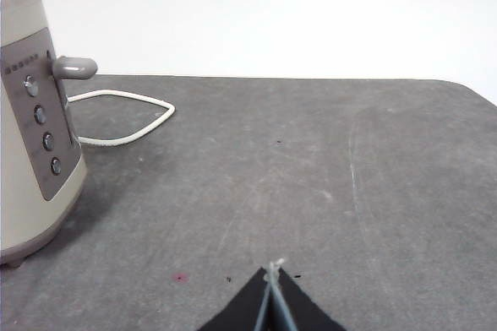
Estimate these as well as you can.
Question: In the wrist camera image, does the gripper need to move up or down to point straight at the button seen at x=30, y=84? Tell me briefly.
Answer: Up, as the camera sees it.

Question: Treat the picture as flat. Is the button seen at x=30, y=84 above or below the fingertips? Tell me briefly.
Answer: The button seen at x=30, y=84 appears above the fingertips in the picture.

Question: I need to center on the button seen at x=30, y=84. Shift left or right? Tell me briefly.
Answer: I'm going with left.

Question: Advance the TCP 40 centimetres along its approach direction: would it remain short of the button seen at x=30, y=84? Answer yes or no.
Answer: No

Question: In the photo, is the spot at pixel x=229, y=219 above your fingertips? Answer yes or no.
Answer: Yes.

